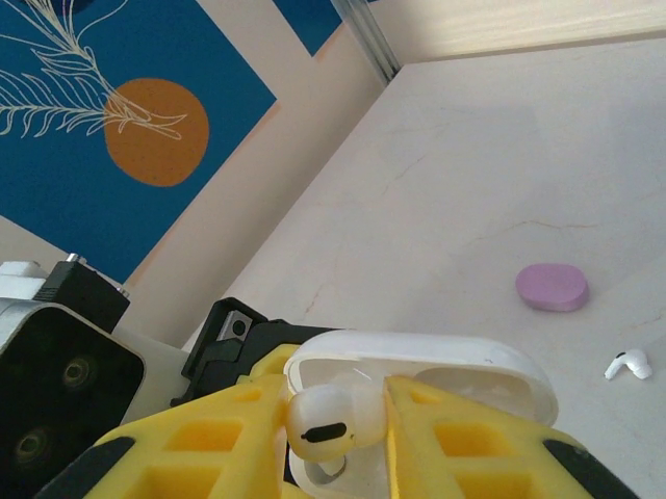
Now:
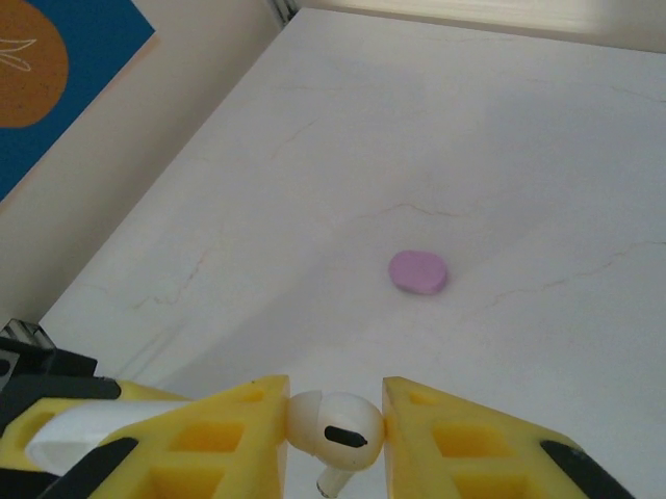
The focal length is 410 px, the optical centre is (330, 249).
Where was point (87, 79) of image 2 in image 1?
[222, 143]
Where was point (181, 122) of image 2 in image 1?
[298, 176]
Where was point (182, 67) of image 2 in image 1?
[299, 127]
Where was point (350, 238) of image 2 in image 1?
[469, 261]
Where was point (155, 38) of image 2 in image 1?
[277, 105]
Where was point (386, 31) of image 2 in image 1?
[490, 67]
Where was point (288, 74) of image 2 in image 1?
[395, 121]
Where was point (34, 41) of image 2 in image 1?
[185, 115]
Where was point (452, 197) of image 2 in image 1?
[583, 207]
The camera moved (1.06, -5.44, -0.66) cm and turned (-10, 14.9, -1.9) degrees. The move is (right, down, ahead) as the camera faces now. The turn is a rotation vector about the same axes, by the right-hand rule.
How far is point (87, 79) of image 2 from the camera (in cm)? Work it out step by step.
Match in image 1: (222, 143)
Lens distortion: small
Corrected for the turn = (222, 143) rotated by (10, -14.9, 1.9) degrees = (89, 38)
Disparity in y = 38 - 79 = -41 px
Pixels from centre = 38 - 249 = -211 px
Depth = (focal length * move down - pixels from centre * move ahead) / disparity = (410 * (-5.44) - (-211) * (-0.66)) / (-41) = (-2230.4 - 139.26) / (-41) = -2369.66 / (-41) = 57.8 cm
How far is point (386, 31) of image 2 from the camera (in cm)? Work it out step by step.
Match in image 1: (490, 67)
Lens distortion: small
Corrected for the turn = (490, 67) rotated by (10, -14.9, 1.9) degrees = (392, -6)
Disparity in y = -6 - 31 = -37 px
Pixels from centre = -6 - 249 = -255 px
Depth = (focal length * move down - pixels from centre * move ahead) / disparity = (410 * (-5.44) - (-255) * (-0.66)) / (-37) = (-2230.4 - 168.3) / (-37) = -2398.7 / (-37) = 64.8 cm
